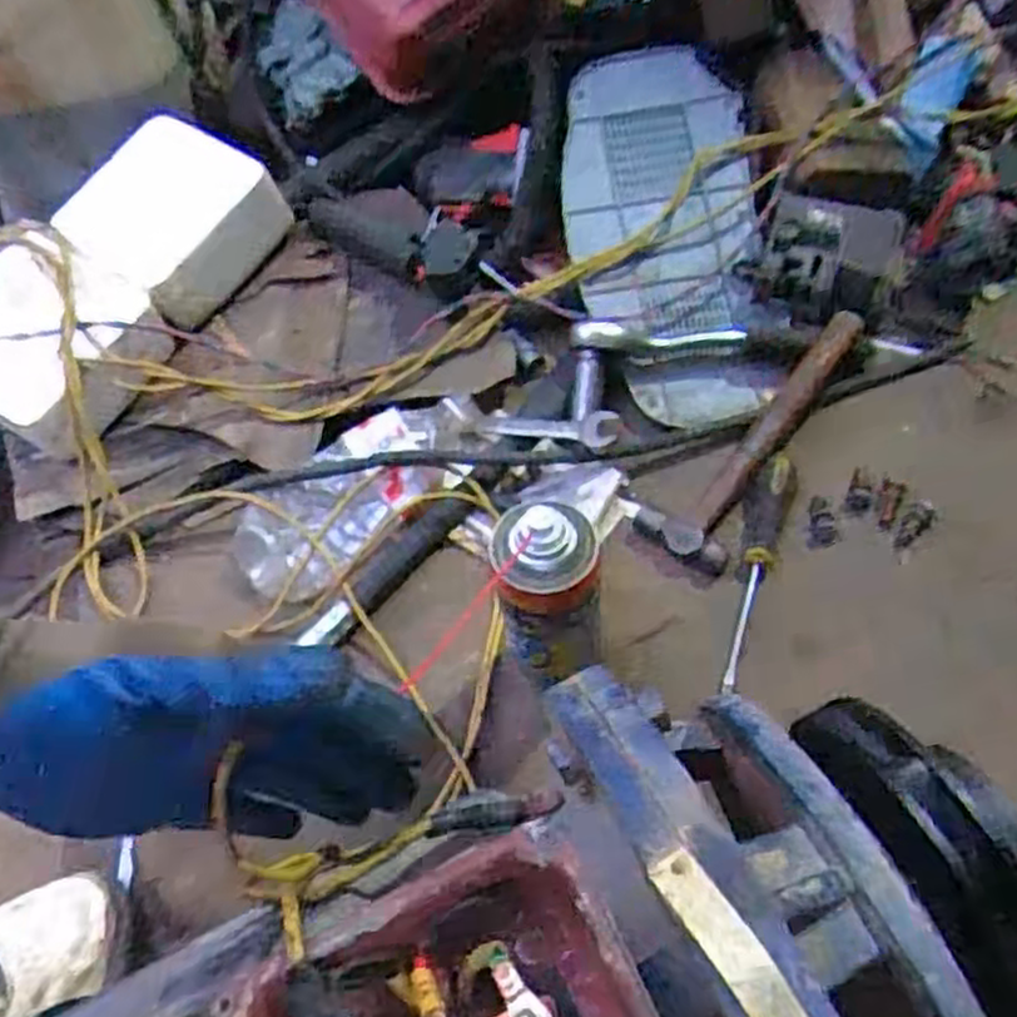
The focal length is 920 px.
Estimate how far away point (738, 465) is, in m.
0.676
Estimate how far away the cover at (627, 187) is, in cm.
79.4
